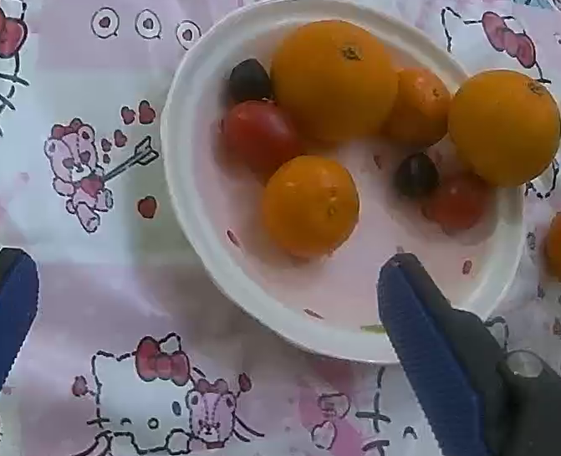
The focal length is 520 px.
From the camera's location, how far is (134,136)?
0.747 feet

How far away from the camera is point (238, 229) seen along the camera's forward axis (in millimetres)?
230

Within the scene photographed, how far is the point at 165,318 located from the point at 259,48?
14.2 centimetres

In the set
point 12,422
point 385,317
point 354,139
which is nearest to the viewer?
point 385,317

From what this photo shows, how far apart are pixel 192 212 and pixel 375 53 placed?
0.373ft

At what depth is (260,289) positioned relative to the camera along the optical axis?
210mm

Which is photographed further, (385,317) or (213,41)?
(213,41)

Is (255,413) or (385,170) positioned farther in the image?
(385,170)

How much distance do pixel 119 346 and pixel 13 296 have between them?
4.37 inches

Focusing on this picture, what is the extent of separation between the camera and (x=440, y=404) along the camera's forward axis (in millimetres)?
87

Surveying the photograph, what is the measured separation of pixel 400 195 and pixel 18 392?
0.675 ft

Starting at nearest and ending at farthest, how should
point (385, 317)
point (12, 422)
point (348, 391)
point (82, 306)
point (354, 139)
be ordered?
1. point (385, 317)
2. point (12, 422)
3. point (82, 306)
4. point (348, 391)
5. point (354, 139)

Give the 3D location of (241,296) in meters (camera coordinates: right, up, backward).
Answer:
(-0.015, -0.027, -0.199)

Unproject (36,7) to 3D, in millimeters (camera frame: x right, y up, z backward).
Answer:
(-122, 108, -220)

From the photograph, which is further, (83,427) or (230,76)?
(230,76)

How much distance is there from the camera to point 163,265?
21.9 cm

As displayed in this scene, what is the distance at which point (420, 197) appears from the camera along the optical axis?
264 mm

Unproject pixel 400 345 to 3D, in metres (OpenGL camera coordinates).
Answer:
(0.026, -0.026, -0.108)

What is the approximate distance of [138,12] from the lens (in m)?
0.240

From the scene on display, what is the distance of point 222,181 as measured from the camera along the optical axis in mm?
235

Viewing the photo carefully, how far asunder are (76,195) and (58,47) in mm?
77

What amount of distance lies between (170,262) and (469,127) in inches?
6.12

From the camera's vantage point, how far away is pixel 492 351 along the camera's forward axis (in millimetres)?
85
